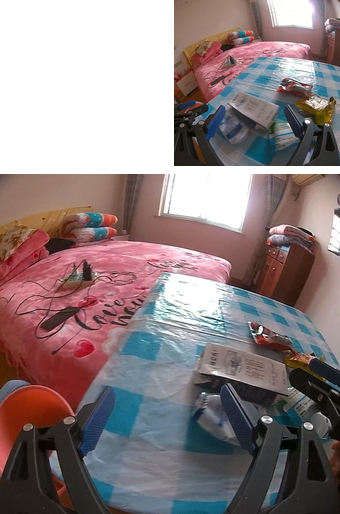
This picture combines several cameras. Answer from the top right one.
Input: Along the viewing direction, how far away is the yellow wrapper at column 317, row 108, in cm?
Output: 12.4 cm
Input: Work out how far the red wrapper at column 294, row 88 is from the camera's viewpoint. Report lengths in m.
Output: 0.207 m
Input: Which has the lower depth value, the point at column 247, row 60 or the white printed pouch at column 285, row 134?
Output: The white printed pouch at column 285, row 134
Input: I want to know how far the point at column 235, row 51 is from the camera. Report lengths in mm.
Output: 1387 mm
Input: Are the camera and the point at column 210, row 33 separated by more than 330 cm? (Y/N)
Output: N
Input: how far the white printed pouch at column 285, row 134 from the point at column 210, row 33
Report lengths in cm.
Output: 245.7 cm
